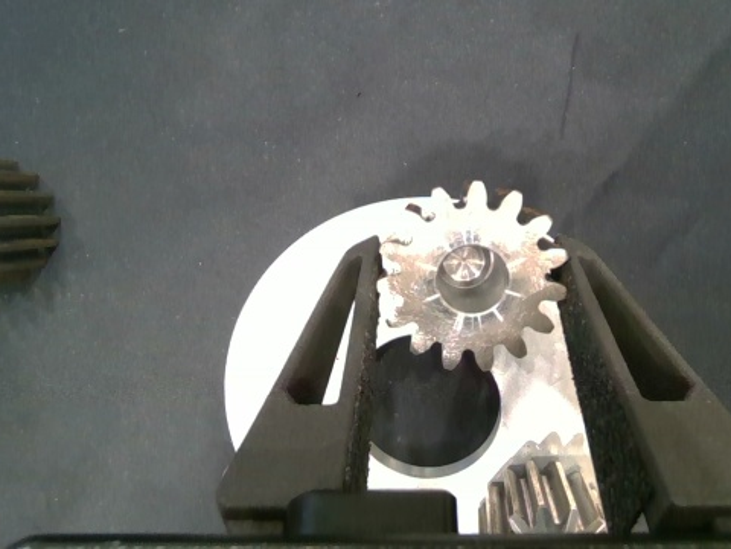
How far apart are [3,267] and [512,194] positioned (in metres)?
0.164

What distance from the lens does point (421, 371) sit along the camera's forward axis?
0.168 metres

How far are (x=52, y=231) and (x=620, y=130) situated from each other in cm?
19.5

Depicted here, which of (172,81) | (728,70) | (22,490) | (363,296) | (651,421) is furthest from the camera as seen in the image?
(22,490)

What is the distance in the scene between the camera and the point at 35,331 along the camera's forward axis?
19.6 cm

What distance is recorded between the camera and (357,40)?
0.158 metres

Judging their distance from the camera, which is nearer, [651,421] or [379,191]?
[651,421]

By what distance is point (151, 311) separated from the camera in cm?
18.5

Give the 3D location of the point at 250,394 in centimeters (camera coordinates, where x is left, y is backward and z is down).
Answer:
(3.9, -17.5, 4.1)

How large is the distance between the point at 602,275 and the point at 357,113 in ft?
0.319

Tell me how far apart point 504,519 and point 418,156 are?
11.8 centimetres

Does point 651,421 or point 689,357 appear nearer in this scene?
point 651,421

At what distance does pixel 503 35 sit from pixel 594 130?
0.133 ft

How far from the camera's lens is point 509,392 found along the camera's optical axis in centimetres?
15.7

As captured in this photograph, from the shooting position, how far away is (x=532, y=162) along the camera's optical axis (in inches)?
5.96

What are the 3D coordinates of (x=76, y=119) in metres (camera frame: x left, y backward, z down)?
(0.098, -0.180, -0.053)

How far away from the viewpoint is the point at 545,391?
15.4 centimetres

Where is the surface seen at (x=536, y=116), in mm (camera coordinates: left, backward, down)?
(-54, -149, -49)

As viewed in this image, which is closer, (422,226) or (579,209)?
(422,226)

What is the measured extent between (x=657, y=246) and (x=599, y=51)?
0.063 m

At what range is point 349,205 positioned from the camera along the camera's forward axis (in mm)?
165

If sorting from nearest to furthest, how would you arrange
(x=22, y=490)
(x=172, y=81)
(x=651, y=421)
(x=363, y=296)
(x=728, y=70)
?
(x=651, y=421) → (x=363, y=296) → (x=728, y=70) → (x=172, y=81) → (x=22, y=490)

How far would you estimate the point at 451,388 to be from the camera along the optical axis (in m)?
0.167
